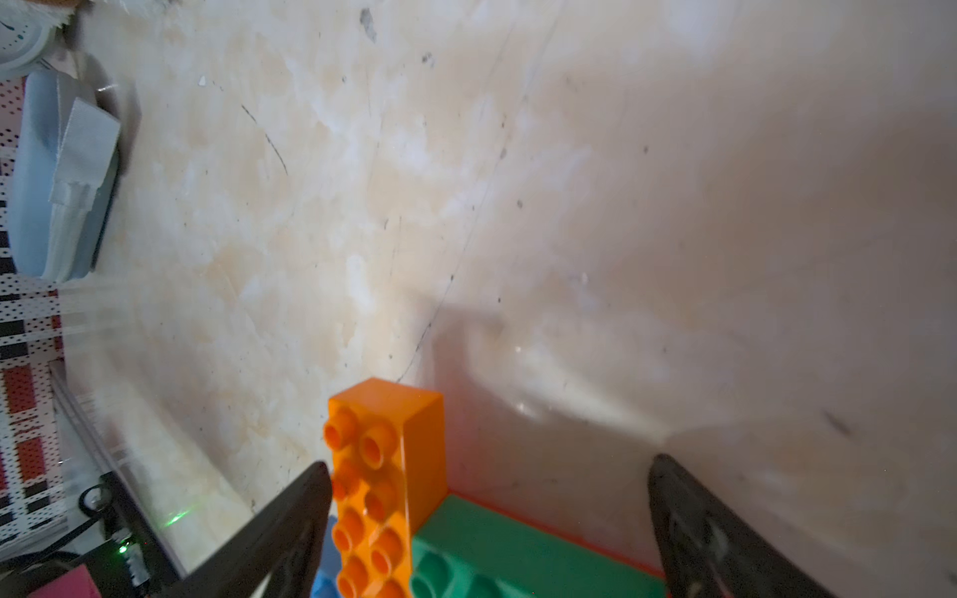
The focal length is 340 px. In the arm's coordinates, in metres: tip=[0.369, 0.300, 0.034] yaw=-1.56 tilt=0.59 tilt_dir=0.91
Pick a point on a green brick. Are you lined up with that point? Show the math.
Green brick: at (508, 549)
Spot straight below the gripper: (518, 440)
Offset right in the picture ≈ 0.006 m, after correcting for the viewing angle (in raw pixels, the point is left of the landing spot)
Offset up in the picture ≈ -0.020 m
Picture right, in the arm's axes = (cos(yaw), sin(yaw)) = (cos(-1.56), sin(-1.56)) = (0.011, -1.000)
Picture up, in the arm's axes = (-sin(yaw), cos(yaw)) = (1.000, 0.011)
Move = offset right · picture right + offset up · picture up = 0.006 · (0.011, -1.000) + (-0.020) · (1.000, 0.011) = (-0.020, -0.006) m
Target = tip + move = (0.369, 0.300) + (-0.020, -0.006) = (0.349, 0.294) m
Distance to move = √((-0.020)² + (-0.006)²) = 0.021 m
Lined up (within 0.02 m)? 0.021 ≥ 0.02, so no
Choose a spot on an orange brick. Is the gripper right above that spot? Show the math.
Orange brick: at (384, 491)
Spot straight below the gripper: (518, 440)
Offset right in the picture ≈ -0.026 m
Offset up in the picture ≈ -0.004 m
Picture right, in the arm's axes = (cos(yaw), sin(yaw)) = (cos(-1.56), sin(-1.56)) = (0.011, -1.000)
Picture up, in the arm's axes = (-sin(yaw), cos(yaw)) = (1.000, 0.011)
Move = offset right · picture right + offset up · picture up = -0.026 · (0.011, -1.000) + (-0.004) · (1.000, 0.011) = (-0.004, 0.026) m
Target = tip + move = (0.369, 0.300) + (-0.004, 0.026) = (0.365, 0.326) m
Distance to move = √((-0.004)² + 0.026²) = 0.026 m
Lined up (within 0.02 m)? 0.026 ≥ 0.02, so no
